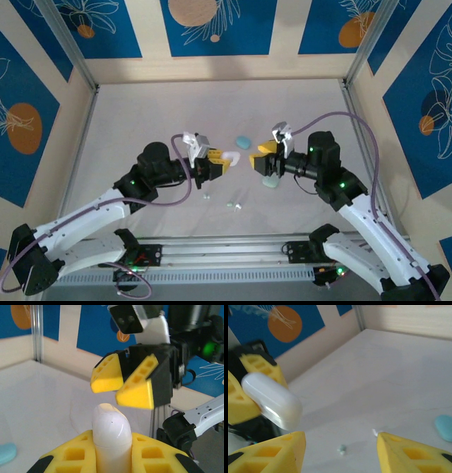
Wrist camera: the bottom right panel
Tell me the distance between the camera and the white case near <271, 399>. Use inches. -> approximately 4 inches
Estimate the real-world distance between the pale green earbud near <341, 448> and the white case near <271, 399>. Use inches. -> approximately 13 inches
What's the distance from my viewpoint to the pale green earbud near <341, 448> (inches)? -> approximately 15 inches
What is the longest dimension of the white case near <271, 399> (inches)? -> approximately 2 inches
